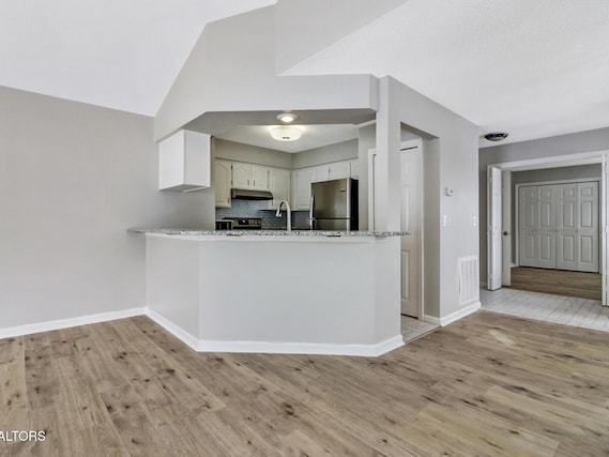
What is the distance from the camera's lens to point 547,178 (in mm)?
7738

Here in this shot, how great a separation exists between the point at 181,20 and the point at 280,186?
3.55 meters

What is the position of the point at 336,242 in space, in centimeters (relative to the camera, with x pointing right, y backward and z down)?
(26, -270, 12)

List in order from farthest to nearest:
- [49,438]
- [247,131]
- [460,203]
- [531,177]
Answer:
[531,177]
[247,131]
[460,203]
[49,438]

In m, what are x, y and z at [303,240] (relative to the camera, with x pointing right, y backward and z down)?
(-0.02, -2.69, 0.10)

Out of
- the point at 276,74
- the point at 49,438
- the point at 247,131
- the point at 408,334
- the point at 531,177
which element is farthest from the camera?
the point at 531,177

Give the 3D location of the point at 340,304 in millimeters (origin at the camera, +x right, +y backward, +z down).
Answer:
(299, -2729, 639)

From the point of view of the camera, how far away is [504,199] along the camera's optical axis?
589 cm

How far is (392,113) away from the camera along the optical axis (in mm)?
2850

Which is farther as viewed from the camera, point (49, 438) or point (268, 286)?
point (268, 286)

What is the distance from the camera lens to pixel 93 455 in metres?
1.49

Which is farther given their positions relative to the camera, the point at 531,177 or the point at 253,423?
the point at 531,177

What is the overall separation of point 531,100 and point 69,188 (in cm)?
494

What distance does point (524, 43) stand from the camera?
231 centimetres

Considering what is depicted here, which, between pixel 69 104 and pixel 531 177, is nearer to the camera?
pixel 69 104

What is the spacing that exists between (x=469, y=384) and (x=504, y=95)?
2.76 m

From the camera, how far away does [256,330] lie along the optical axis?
9.03 feet

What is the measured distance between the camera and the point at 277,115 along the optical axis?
2851 mm

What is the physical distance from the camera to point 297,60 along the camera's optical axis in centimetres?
250

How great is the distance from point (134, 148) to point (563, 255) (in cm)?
888

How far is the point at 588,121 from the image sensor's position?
4.21m

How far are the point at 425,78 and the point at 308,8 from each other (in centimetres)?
118

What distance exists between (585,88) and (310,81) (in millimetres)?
2621
